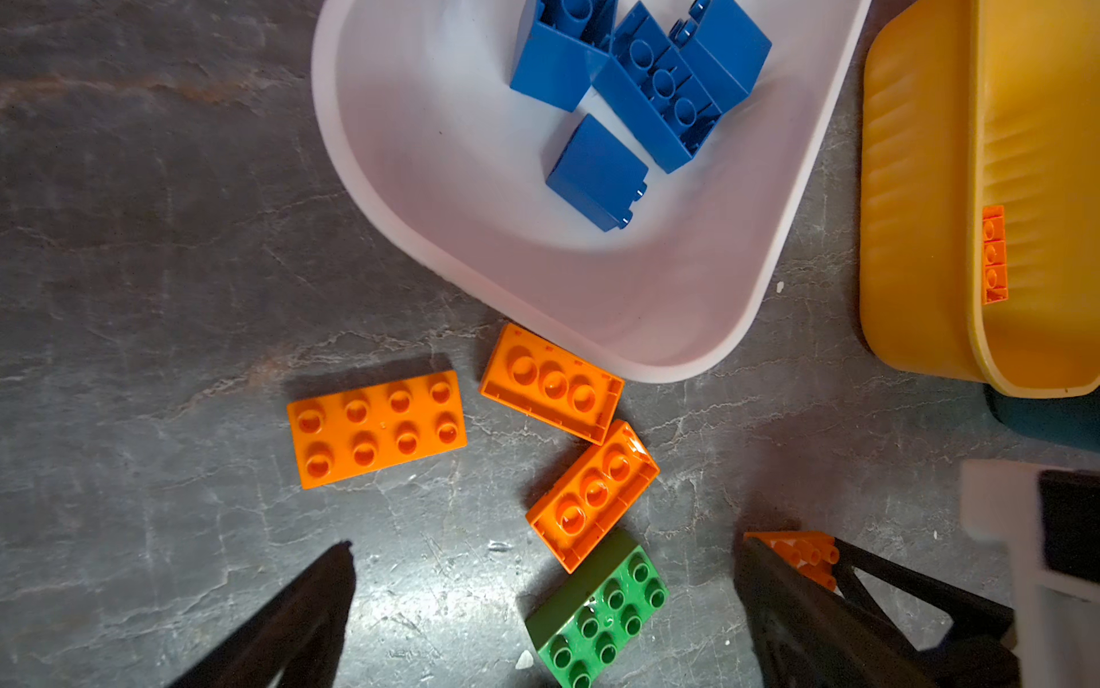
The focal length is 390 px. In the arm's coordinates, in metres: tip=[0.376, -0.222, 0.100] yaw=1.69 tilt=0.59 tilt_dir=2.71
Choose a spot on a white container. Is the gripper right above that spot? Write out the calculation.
White container: at (444, 149)
Going straight down, the gripper lands at: (477, 465)
Gap right in the image ≈ -0.016 m
Gap up in the image ≈ 0.133 m
Image right, in the arm's axes = (cos(yaw), sin(yaw)) = (cos(1.69), sin(1.69)) = (-0.119, 0.993)
Image up, in the arm's axes = (-sin(yaw), cos(yaw)) = (-0.993, -0.119)
Move = gap right × image right + gap up × image up = -0.016 × (-0.119, 0.993) + 0.133 × (-0.993, -0.119) = (-0.130, -0.032) m
Goal = tip + move = (0.376, -0.222) + (-0.130, -0.032) = (0.246, -0.254) m
Distance to move = √((-0.130)² + (-0.032)²) = 0.134 m
Lined up (within 0.02 m)? 0.134 ≥ 0.02, so no
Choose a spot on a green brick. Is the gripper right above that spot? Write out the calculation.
Green brick: at (613, 593)
Going straight down, the gripper lands at: (477, 465)
Gap right in the image ≈ 0.058 m
Gap up in the image ≈ -0.054 m
Image right, in the arm's axes = (cos(yaw), sin(yaw)) = (cos(1.69), sin(1.69)) = (-0.119, 0.993)
Image up, in the arm's axes = (-sin(yaw), cos(yaw)) = (-0.993, -0.119)
Move = gap right × image right + gap up × image up = 0.058 × (-0.119, 0.993) + (-0.054) × (-0.993, -0.119) = (0.047, 0.064) m
Goal = tip + move = (0.376, -0.222) + (0.047, 0.064) = (0.423, -0.158) m
Distance to move = √(0.047² + 0.064²) = 0.079 m
Lined up (within 0.02 m)? 0.079 ≥ 0.02, so no
